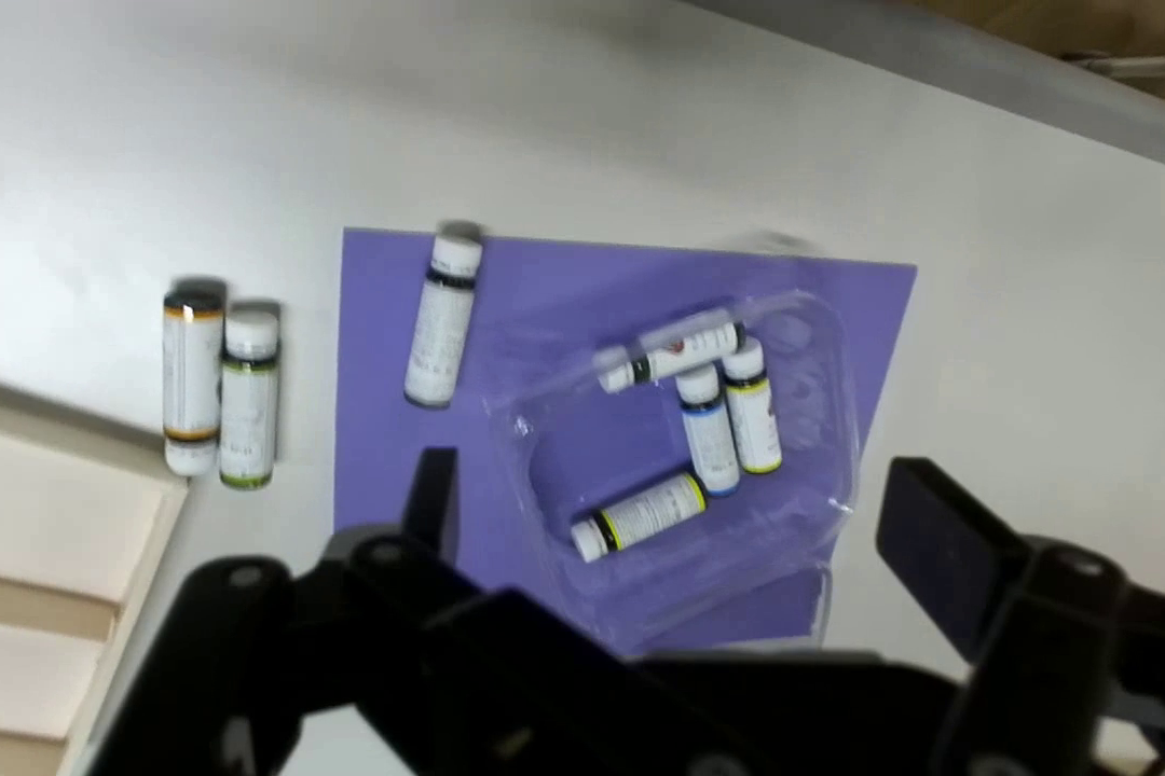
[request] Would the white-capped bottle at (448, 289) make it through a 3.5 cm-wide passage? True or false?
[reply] True
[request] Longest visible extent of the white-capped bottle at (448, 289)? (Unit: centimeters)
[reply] The length of the white-capped bottle at (448, 289) is about 9.2 cm.
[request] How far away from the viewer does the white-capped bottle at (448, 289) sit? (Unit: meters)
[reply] The range from the camera to the white-capped bottle at (448, 289) is 0.366 m.
